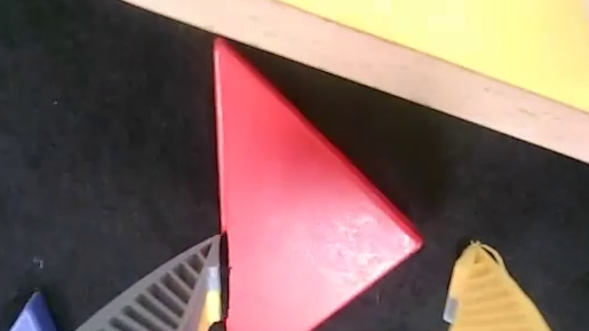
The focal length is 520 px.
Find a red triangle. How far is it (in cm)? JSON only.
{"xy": [292, 220], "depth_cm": 12.2}
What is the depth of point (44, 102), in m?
0.122
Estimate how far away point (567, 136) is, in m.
0.112
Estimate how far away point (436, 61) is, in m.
0.106
